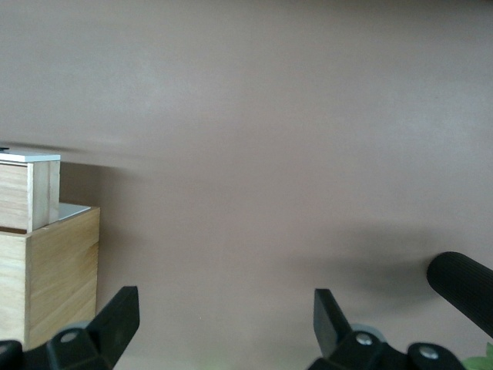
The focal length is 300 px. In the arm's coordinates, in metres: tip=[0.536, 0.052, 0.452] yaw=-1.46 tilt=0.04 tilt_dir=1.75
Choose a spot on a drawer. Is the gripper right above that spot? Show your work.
Drawer: at (31, 193)
Going straight down, the gripper lands at: (250, 189)
Gap right in the image ≈ -0.327 m
Gap up in the image ≈ 0.020 m
Image right, in the arm's axes = (cos(yaw), sin(yaw)) = (cos(-1.46), sin(-1.46)) = (0.111, -0.994)
Image up, in the arm's axes = (-sin(yaw), cos(yaw)) = (0.994, 0.111)
Move = gap right × image right + gap up × image up = -0.327 × (0.111, -0.994) + 0.020 × (0.994, 0.111) = (-0.016, 0.327) m
Goal = tip + move = (0.536, 0.052) + (-0.016, 0.327) = (0.520, 0.379) m
Length of the move = √((-0.016)² + 0.327²) = 0.327 m
Lined up (within 0.02 m)? 0.327 ≥ 0.02, so no
